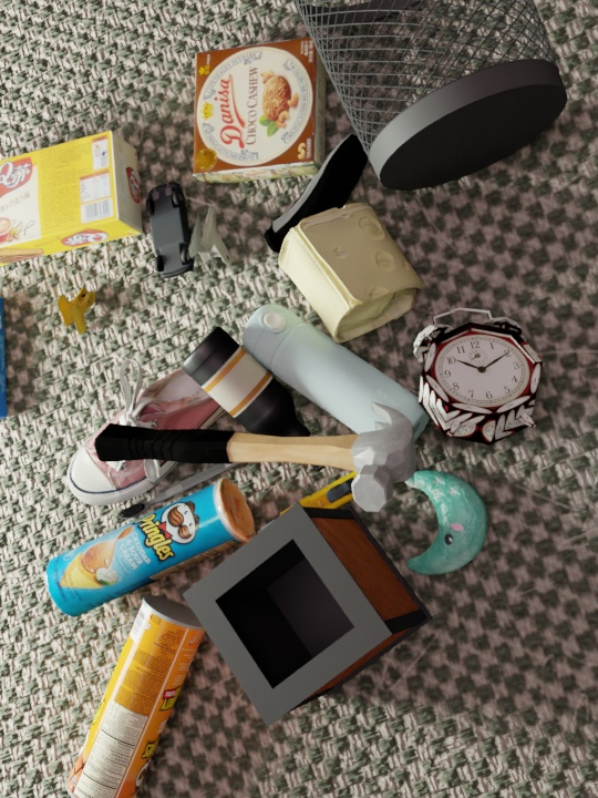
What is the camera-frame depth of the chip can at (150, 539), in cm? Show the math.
Edges: (49, 595), (247, 501)
Actual size across the view ≈ 23.5 cm
Size in the image = √((247 - 49)² + (595 - 501)²) = 219 px
Focal length ≈ 1020 px
Depth = focal length · actual size / size in the image = 1020 · 23.5 / 219 = 109.5 cm
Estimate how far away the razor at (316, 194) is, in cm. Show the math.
Edges: (363, 148), (274, 252)
Actual size across the view ≈ 14.6 cm
Size in the image = √((363 - 274)² + (252 - 148)²) = 137 px
Depth = focal length · actual size / size in the image = 1020 · 14.6 / 137 = 108.7 cm
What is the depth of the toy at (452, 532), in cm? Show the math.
Edges: (434, 470), (434, 575)
Actual size across the view ≈ 10.4 cm
Size in the image = 575 - 470 = 105 px
Depth = focal length · actual size / size in the image = 1020 · 10.4 / 105 = 101.0 cm
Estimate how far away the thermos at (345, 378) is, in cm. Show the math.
Edges: (249, 320), (420, 435)
Actual size across the view ≈ 21.1 cm
Size in the image = √((420 - 249)² + (435 - 320)²) = 206 px
Depth = focal length · actual size / size in the image = 1020 · 21.1 / 206 = 104.5 cm
